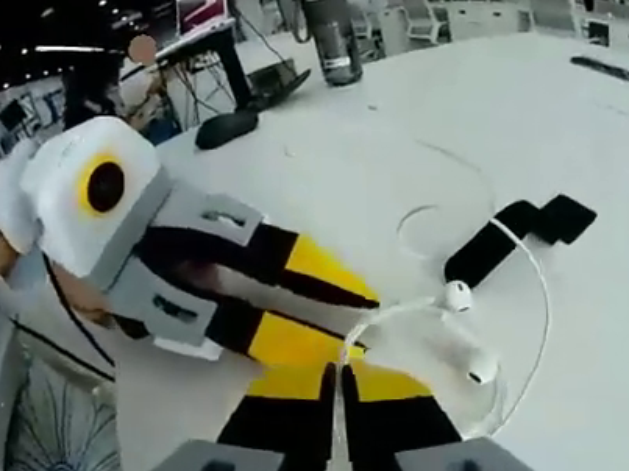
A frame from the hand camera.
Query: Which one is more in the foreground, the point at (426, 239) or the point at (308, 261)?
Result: the point at (308, 261)
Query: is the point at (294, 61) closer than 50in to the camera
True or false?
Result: false
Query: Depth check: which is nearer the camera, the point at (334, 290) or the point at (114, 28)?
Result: the point at (334, 290)
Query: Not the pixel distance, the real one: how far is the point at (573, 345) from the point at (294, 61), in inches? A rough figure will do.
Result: 89in
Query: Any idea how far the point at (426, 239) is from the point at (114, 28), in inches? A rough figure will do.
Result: 229in
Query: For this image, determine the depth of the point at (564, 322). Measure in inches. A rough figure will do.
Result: 5in
